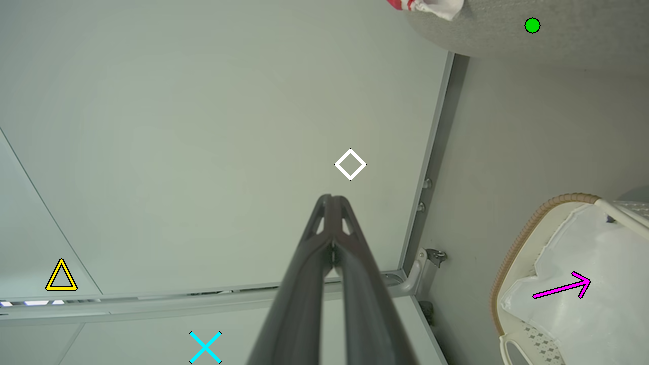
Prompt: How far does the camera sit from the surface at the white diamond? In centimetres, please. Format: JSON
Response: {"answer_cm": 78.9}

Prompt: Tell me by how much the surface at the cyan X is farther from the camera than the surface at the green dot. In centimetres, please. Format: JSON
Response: {"answer_cm": 61.2}

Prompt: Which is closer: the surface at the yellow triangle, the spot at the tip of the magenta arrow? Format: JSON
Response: {"answer": "spot at the tip of the magenta arrow"}

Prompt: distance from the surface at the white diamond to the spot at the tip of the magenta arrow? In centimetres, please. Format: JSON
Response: {"answer_cm": 59.3}

